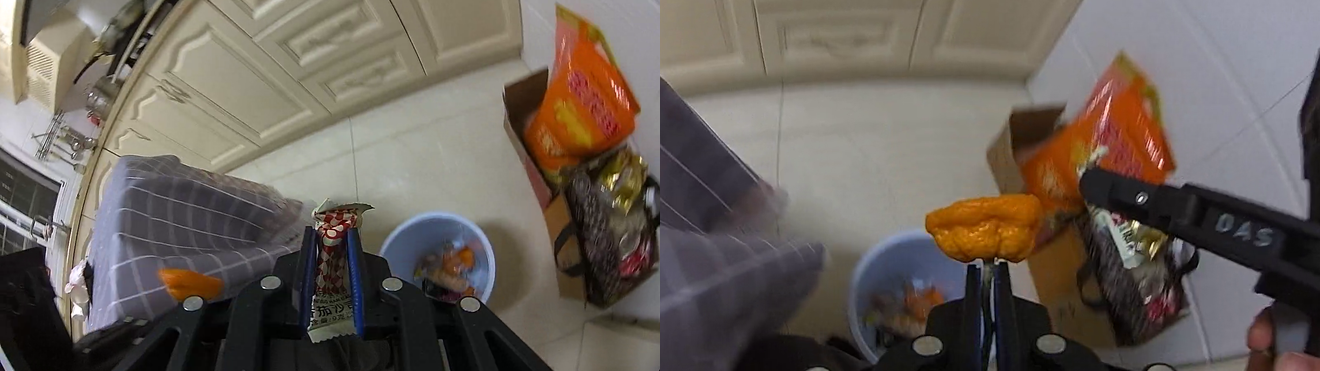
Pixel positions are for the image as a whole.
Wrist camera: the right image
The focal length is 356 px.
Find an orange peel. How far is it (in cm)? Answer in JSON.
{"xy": [984, 226], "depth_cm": 11.3}
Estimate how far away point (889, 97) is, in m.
0.978
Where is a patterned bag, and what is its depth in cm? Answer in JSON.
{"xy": [1136, 273], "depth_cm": 63.1}
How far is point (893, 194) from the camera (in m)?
0.856
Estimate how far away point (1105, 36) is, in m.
0.791
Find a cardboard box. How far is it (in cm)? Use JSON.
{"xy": [1062, 262], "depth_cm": 73.2}
